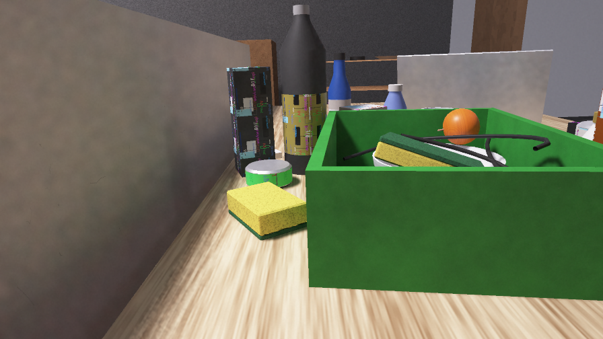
Comparing the sponge at (266, 210) and point (551, 117), the smaller distance from the camera belongs to the sponge at (266, 210).
Along the camera's viewing axis, point (208, 271) is 39.1 cm out.
The camera is separated from the bottle at (302, 89) by 66.3 cm.
From where the picture was taken, the can at (269, 173) is about 62.1 cm away.
The distance from the camera to point (29, 214) comes out to 34.8 cm.
For point (332, 186) versus point (507, 58), closer to the camera is point (332, 186).
